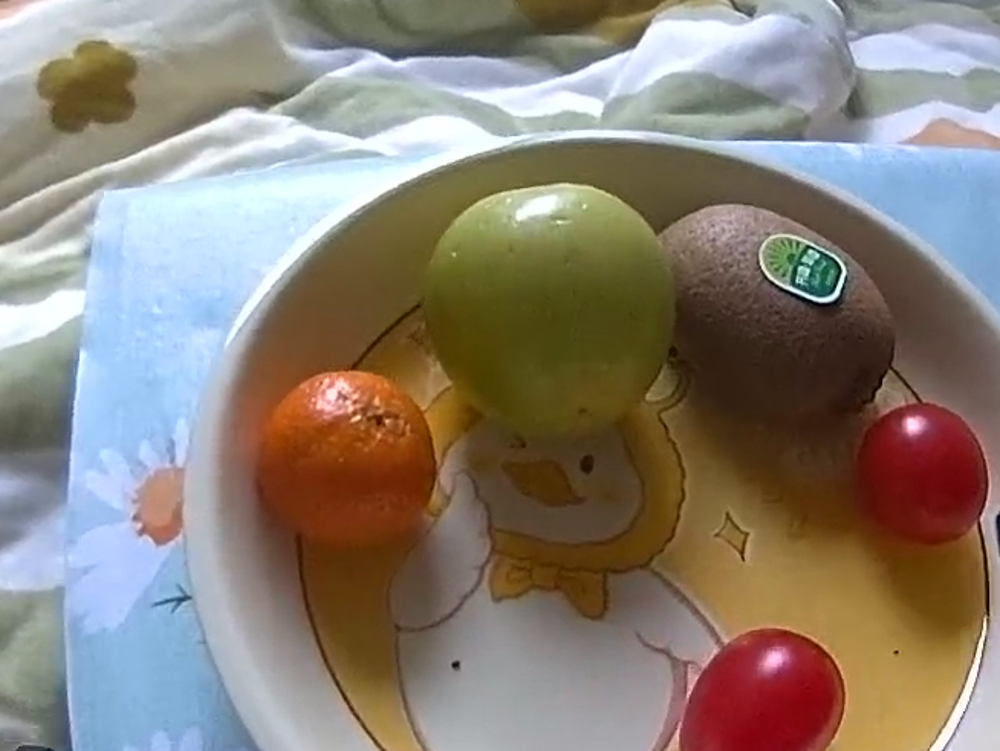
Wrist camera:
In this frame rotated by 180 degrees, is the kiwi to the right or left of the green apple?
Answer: left
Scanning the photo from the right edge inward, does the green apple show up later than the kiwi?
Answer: yes
